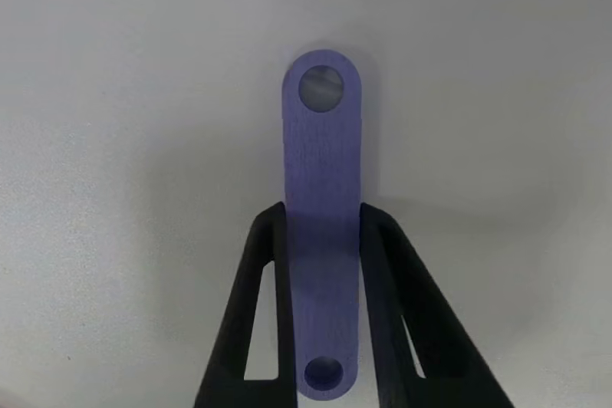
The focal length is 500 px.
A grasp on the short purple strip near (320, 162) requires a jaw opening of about 16mm.
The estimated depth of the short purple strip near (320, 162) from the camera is 107mm.
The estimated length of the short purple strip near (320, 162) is 81mm.
